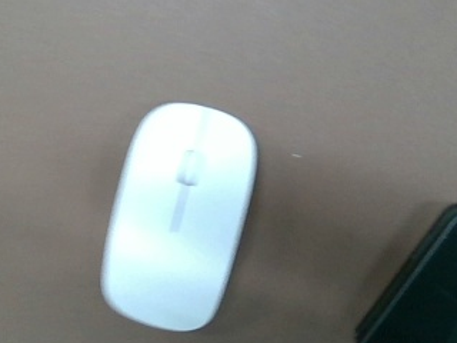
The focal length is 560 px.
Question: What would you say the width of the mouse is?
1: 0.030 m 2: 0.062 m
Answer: 2: 0.062 m

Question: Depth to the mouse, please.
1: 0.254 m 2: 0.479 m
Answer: 1: 0.254 m

